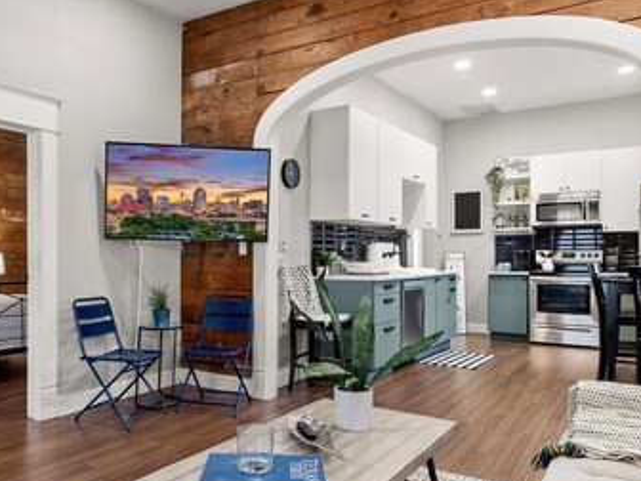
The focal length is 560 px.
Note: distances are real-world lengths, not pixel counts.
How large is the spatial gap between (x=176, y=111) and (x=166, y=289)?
160 centimetres

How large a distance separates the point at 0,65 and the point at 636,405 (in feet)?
13.0

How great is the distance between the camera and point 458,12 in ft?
12.6

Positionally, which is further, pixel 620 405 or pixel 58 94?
pixel 58 94

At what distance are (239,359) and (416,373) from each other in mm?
1953

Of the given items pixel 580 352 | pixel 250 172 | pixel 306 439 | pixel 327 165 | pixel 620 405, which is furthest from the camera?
pixel 580 352

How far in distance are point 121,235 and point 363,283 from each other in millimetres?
2346

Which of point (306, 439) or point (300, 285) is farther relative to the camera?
point (300, 285)

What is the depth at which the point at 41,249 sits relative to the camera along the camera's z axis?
3.73m

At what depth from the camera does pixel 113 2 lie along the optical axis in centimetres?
433

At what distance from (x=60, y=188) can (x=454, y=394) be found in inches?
141

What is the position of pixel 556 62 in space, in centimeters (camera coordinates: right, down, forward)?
(244, -189, 646)

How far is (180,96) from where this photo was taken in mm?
5010

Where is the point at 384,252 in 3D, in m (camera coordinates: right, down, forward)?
(0.70, 0.15, 6.81)

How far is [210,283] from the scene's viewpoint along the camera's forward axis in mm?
4797

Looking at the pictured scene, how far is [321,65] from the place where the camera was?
434 centimetres

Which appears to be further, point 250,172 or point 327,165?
point 327,165

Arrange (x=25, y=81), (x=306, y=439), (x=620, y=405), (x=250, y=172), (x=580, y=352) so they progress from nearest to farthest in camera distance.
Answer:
1. (x=306, y=439)
2. (x=620, y=405)
3. (x=25, y=81)
4. (x=250, y=172)
5. (x=580, y=352)

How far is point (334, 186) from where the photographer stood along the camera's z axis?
5562 millimetres

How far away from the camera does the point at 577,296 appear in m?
7.48

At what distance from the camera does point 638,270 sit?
4458 mm

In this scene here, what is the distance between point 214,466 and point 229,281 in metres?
2.96

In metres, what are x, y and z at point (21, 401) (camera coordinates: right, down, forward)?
(-2.37, 1.28, 4.17)
